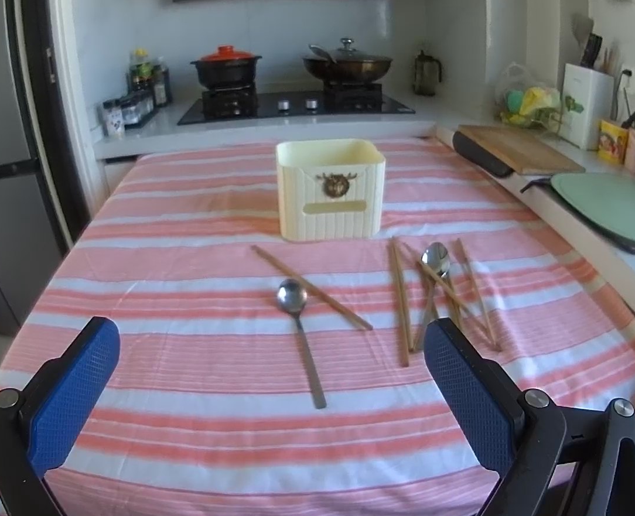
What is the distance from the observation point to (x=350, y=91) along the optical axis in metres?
1.122

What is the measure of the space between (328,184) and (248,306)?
20.2cm

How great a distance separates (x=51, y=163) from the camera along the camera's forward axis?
31.15 inches

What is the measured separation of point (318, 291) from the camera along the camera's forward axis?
1.499ft

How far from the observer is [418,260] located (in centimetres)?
52.1

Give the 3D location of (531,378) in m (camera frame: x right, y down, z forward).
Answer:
(0.236, 0.136, 0.331)

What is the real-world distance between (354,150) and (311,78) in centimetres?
96.7

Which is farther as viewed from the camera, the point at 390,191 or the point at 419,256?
the point at 390,191

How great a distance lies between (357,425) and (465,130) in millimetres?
808

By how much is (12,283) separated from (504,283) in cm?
150.7

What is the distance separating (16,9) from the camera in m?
0.517

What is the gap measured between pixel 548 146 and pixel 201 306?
0.895 m

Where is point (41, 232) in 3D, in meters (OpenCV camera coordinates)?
(-0.879, -0.058, 0.914)

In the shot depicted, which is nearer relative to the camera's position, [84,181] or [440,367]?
[440,367]

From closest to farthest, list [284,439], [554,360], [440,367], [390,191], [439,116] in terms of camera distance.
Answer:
[440,367] < [284,439] < [554,360] < [390,191] < [439,116]

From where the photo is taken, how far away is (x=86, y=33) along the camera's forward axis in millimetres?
735

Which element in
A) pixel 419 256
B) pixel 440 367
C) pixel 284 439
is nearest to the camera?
pixel 440 367

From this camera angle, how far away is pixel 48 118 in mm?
716

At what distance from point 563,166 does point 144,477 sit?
89.4 centimetres

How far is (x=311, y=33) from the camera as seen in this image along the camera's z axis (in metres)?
1.268

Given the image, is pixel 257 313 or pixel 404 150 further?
pixel 404 150

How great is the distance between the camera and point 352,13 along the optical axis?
1.241m

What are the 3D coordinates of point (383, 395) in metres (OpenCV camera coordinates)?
(0.067, 0.135, 0.334)
